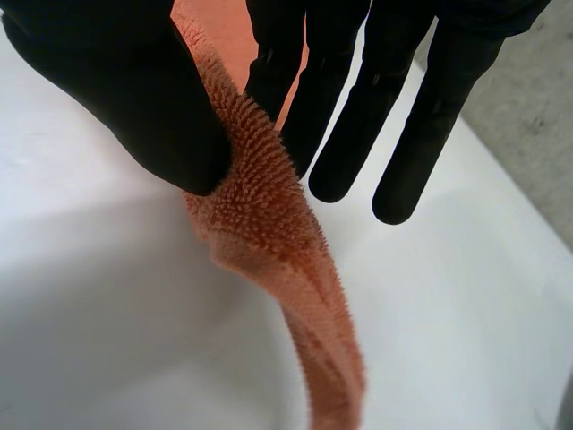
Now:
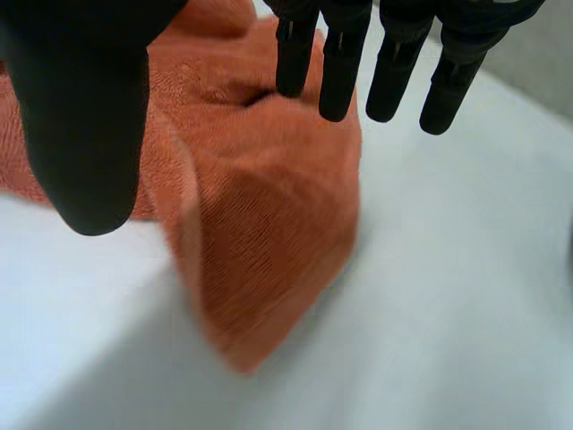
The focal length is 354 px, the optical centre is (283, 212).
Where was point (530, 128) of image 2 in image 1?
[547, 254]
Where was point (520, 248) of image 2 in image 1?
[505, 384]
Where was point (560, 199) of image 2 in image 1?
[564, 343]
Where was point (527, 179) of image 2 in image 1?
[532, 305]
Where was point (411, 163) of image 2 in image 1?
[410, 233]
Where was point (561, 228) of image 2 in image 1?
[559, 379]
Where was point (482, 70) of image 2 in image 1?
[512, 178]
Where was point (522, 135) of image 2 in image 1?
[537, 257]
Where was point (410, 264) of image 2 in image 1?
[365, 350]
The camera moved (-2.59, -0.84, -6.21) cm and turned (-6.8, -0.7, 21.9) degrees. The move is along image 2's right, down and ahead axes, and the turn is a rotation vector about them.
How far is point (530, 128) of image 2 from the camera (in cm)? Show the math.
Match in image 1: (547, 254)
Lens distortion: small
Without the rotation = (547, 254) rotated by (6.8, 0.7, -21.9) degrees = (545, 109)
Shift in y = 109 - 128 = -19 px
Pixels from centre = 109 - 212 = -103 px
Depth = (focal length × move down - pixels from centre × move ahead) / shift = (354 × (-0.84) - (-103) × (-6.21)) / (-19) = (-297.36 - 639.63) / (-19) = -936.99 / (-19) = 49.3 cm
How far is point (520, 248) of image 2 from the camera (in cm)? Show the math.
Match in image 1: (505, 384)
Lens distortion: small
Without the rotation = (505, 384) rotated by (6.8, 0.7, -21.9) degrees = (543, 245)
Shift in x = 543 - 520 = 23 px
Pixels from centre = 543 - 283 = 260 px
Depth = (focal length × move right - pixels from centre × move ahead) / shift = (354 × (-2.59) - 260 × (-6.21)) / 23 = (-916.86 - (-1614.6)) / 23 = 697.74 / 23 = 30.3 cm
